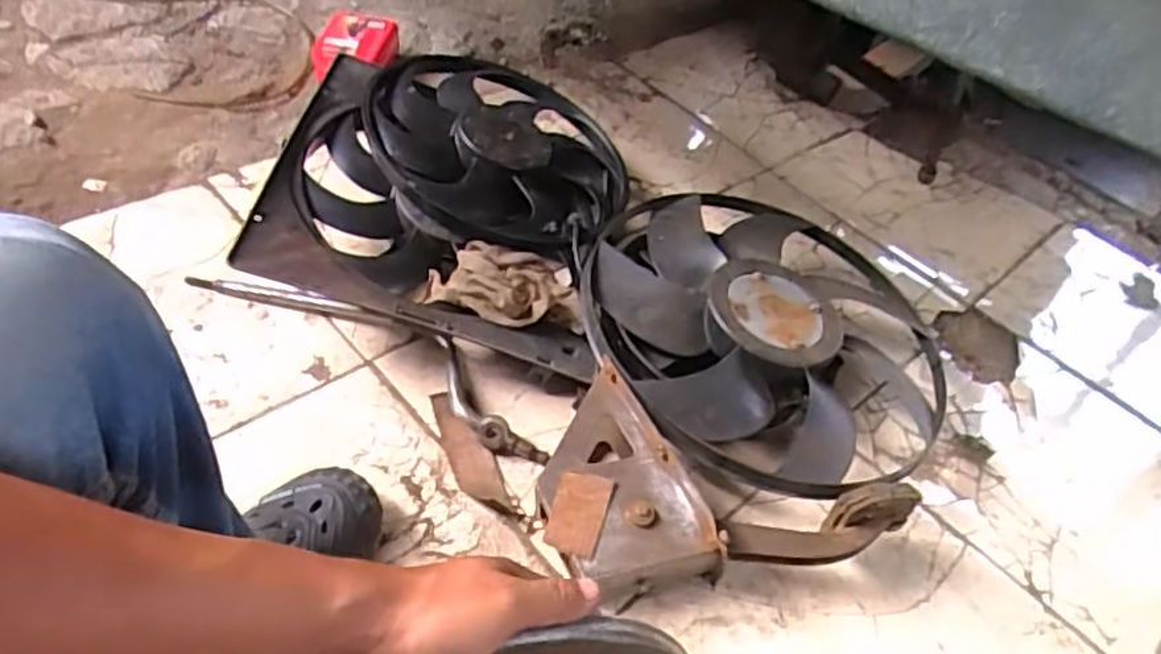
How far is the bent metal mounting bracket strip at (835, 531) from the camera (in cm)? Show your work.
Edges: (726, 550), (921, 500)
True span ~ 20.4 cm
Apparent span = sqrt((921 - 726)**2 + (550 - 500)**2) = 201 px
Focal length ~ 780 px
Distance from the camera = focal length * true span / apparent span = 780 * 20.4 / 201 = 79.2 cm
